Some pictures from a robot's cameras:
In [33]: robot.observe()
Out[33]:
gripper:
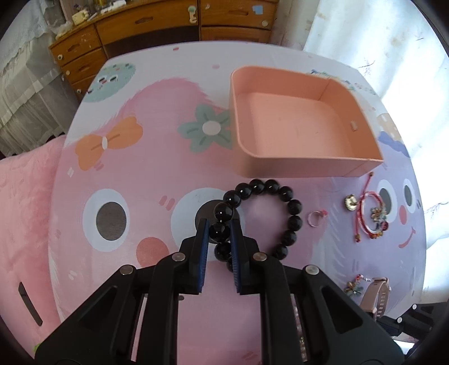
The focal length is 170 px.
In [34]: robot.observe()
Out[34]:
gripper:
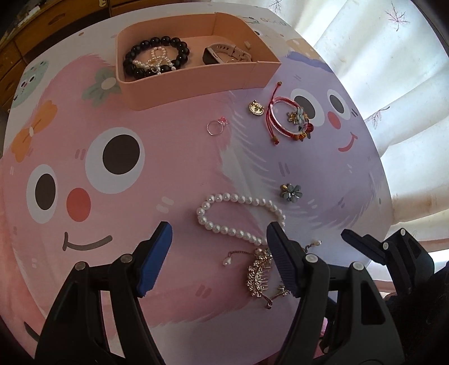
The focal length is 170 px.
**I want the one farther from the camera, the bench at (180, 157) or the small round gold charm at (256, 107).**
small round gold charm

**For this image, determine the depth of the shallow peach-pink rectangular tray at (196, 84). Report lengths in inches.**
6.4

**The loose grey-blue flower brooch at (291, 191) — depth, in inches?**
6.9

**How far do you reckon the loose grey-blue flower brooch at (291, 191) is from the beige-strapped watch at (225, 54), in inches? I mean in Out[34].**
8.2

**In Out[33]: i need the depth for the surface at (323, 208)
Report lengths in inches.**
6.4

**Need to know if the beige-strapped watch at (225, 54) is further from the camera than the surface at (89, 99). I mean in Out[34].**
yes

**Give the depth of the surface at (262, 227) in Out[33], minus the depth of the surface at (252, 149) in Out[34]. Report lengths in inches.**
-1.1

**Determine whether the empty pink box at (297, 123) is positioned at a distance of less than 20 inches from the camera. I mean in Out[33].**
yes

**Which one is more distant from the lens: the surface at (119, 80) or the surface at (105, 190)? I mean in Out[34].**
surface at (105, 190)

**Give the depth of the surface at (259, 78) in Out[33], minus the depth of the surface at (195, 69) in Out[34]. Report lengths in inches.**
2.1

